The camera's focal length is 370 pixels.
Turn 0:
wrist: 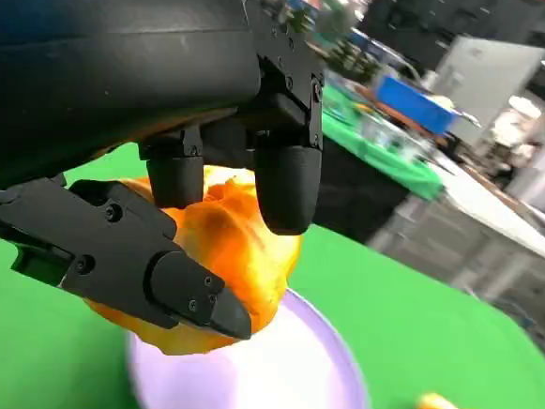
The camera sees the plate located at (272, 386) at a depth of 0.293 m.
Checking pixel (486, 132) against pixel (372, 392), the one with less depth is pixel (372, 392).
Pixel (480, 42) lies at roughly 1.462 m from the camera.
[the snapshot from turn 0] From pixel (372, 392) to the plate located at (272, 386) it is 0.111 m.
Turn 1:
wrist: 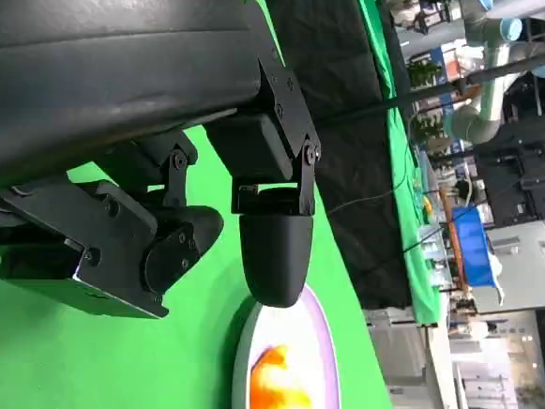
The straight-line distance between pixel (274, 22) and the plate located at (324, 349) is 0.782 m.
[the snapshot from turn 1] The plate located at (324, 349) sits 0.407 m from the camera.
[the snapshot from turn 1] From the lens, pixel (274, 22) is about 0.895 m away.
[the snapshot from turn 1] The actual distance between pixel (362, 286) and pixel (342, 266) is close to 0.557 m.
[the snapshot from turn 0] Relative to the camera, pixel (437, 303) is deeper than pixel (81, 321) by 0.308 m.
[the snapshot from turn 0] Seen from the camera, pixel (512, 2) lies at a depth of 2.019 m.
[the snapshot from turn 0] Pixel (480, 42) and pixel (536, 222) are 1.237 m apart.
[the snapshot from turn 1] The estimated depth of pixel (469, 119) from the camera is 1.558 m.
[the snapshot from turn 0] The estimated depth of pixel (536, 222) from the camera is 2.146 m.
